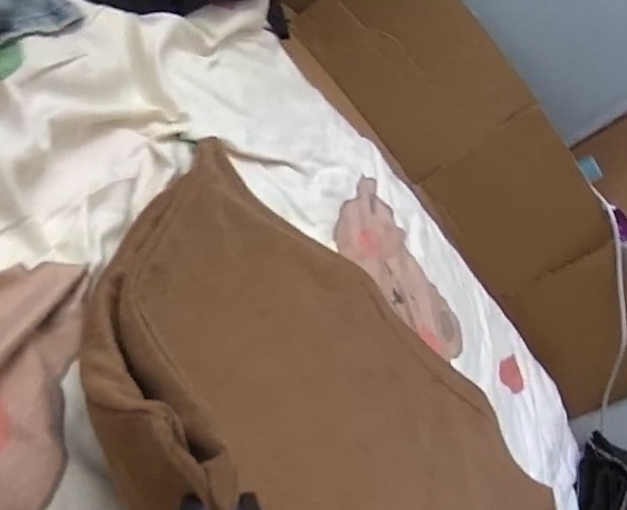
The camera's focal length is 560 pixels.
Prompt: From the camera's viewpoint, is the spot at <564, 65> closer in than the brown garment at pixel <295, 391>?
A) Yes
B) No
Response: B)

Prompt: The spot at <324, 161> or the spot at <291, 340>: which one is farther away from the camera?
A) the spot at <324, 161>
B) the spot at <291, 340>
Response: A)

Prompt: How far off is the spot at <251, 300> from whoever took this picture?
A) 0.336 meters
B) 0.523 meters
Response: A)

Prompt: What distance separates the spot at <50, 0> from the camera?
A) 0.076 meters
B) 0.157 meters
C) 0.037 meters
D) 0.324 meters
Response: D)

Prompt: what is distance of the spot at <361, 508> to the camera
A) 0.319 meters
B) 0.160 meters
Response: A)

